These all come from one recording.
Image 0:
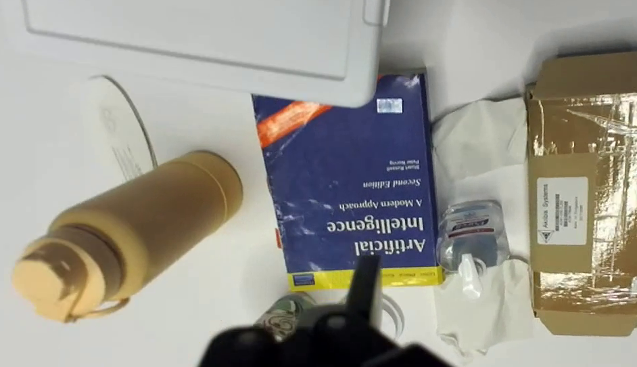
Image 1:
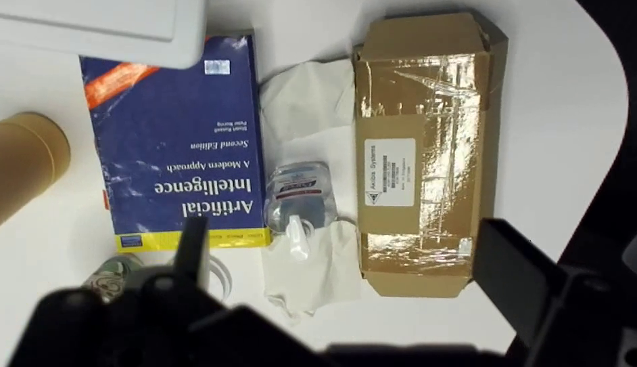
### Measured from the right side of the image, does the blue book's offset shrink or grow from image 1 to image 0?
shrink

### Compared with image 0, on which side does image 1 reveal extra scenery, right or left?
right

